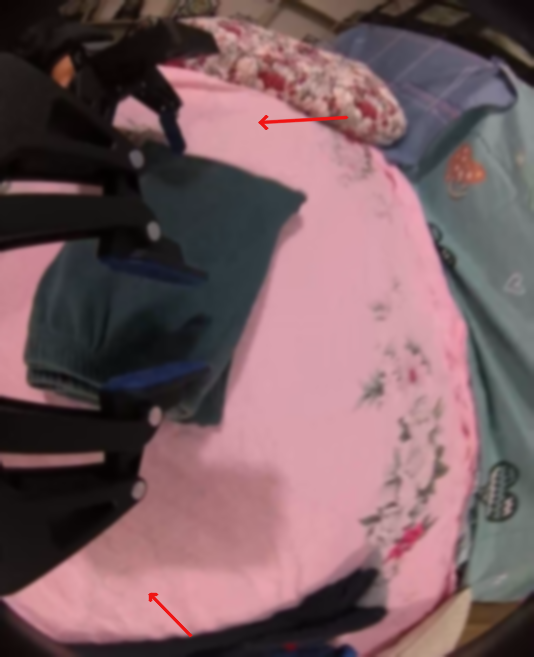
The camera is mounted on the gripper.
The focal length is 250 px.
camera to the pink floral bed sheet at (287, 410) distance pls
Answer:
19.9 cm.
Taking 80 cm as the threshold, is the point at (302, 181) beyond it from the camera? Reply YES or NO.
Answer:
NO.
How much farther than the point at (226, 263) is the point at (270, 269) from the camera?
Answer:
4.7 cm.
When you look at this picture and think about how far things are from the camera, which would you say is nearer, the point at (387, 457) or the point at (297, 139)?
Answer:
The point at (387, 457).
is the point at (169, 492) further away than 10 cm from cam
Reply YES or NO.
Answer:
YES.
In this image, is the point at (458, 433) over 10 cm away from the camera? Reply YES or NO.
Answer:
YES.
